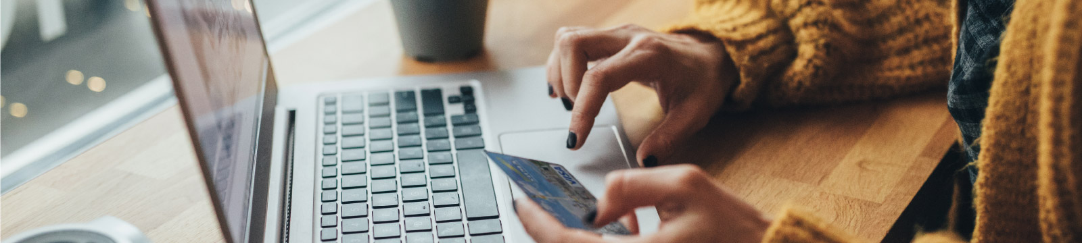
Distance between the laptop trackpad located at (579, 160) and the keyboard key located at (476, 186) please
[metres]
0.072
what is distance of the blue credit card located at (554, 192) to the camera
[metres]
0.414
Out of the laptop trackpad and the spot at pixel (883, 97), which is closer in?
laptop trackpad
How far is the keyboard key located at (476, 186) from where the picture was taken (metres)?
0.465
